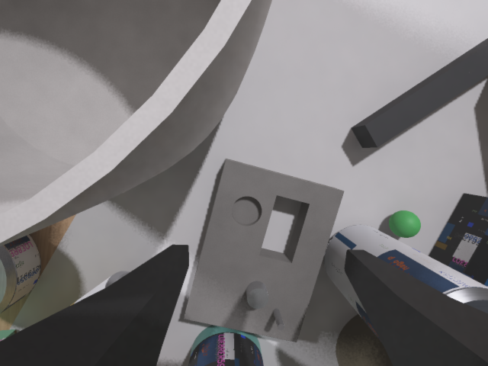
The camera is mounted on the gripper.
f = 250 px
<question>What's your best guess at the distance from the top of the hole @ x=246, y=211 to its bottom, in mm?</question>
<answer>Around 6 mm</answer>
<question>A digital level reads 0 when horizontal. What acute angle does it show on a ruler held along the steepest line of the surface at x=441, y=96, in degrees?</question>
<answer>Around 0°</answer>
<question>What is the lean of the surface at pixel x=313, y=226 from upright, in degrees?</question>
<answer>Around 90°</answer>
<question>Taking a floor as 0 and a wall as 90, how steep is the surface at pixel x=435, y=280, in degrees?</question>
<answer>Around 90°</answer>
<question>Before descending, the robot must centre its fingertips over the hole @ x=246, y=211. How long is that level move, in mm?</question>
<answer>Around 3 mm</answer>
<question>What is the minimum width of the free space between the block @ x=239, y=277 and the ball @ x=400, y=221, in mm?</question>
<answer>Around 56 mm</answer>
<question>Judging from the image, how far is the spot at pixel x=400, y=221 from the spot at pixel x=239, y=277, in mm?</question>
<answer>Around 151 mm</answer>
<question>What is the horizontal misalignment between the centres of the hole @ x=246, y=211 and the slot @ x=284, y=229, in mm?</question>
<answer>Around 37 mm</answer>
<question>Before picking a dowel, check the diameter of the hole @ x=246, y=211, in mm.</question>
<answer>Around 26 mm</answer>
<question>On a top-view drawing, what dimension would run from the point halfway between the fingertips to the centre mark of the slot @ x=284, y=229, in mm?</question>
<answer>Around 37 mm</answer>
